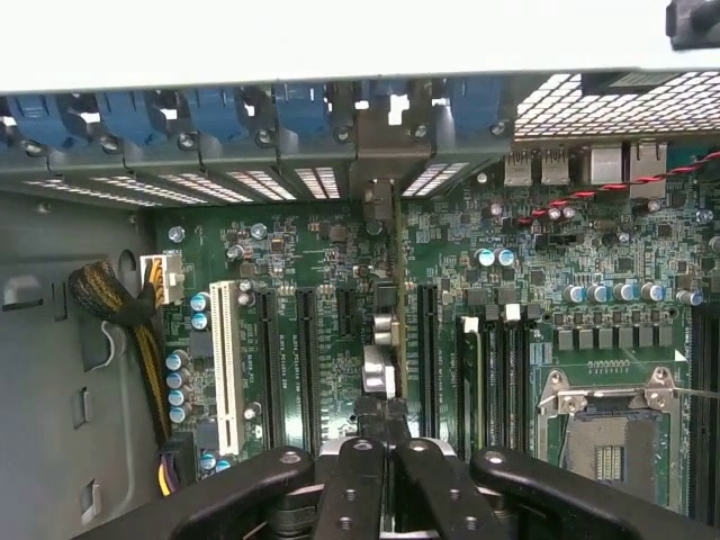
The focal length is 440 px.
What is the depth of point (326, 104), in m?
0.11
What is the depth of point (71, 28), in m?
0.07
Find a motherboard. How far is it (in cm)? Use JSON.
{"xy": [529, 306], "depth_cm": 20.9}
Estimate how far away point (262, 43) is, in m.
0.07
